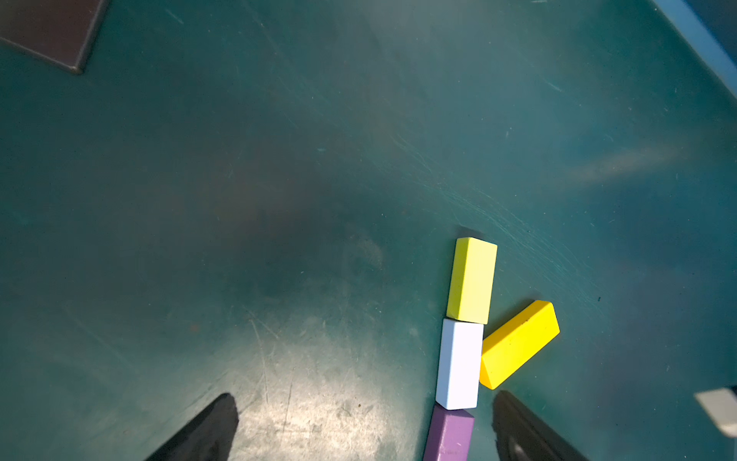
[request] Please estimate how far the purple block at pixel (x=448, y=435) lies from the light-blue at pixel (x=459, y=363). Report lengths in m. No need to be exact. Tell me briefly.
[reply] About 0.05 m apart.
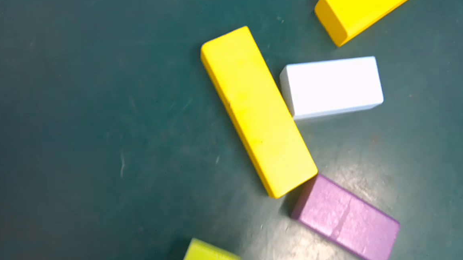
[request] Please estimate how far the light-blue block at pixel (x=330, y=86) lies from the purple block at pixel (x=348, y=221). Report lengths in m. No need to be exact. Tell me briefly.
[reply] About 0.07 m apart.
